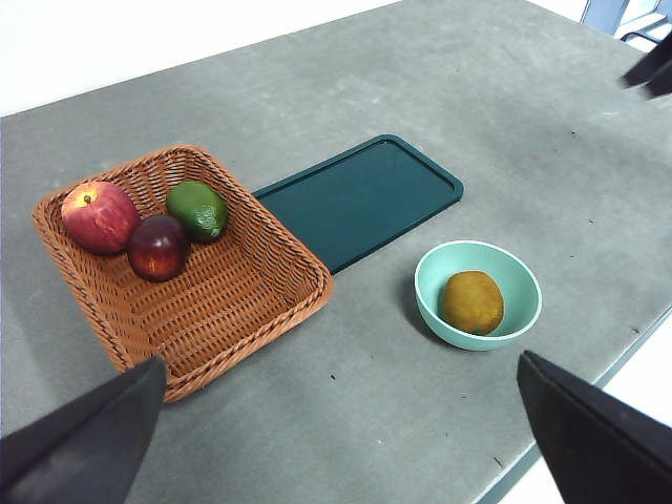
- How wide is the brown wicker basket at pixel <242, 284>, so I know how far to open the claw (cm)? Answer in JSON.
- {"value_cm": 19.5}
- Give me the width of the green fruit at pixel <197, 209>, please. Give it in cm. Answer in JSON.
- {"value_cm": 4.9}
- Width across the yellow-brown fruit at pixel <471, 300>, please. Give it in cm. Answer in JSON.
- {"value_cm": 5.9}
- Which is farther out, the dark flat plate at pixel <362, 200> or the green fruit at pixel <197, 209>? Answer in JSON.
- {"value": "dark flat plate"}
- I'd like the distance from the camera to the red apple at pixel <99, 215>. Give it in cm. Answer in JSON.
- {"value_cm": 47.6}
